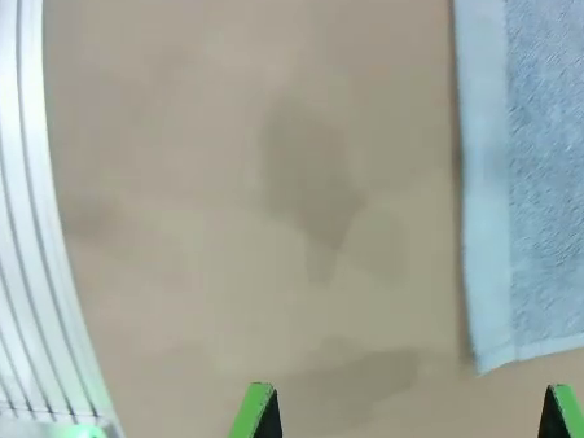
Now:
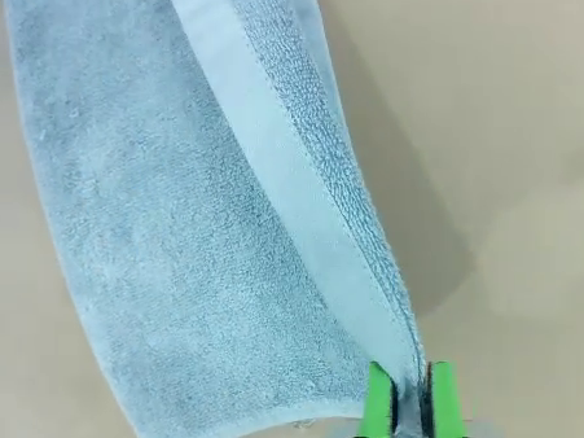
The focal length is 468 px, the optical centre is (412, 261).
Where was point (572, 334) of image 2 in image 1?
out of view
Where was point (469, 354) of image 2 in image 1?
out of view
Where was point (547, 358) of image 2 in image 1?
out of view
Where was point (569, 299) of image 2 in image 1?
out of view
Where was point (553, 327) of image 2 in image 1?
out of view
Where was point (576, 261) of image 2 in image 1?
out of view
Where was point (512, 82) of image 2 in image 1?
out of view
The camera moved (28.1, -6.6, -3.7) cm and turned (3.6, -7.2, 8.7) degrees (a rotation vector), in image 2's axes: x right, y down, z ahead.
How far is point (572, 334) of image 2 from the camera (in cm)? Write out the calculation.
Match in image 1: out of view, so can't triangulate
Depth by eye ~ 20.9 cm
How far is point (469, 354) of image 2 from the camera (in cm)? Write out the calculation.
Match in image 1: out of view, so can't triangulate
Depth by eye ~ 21.0 cm
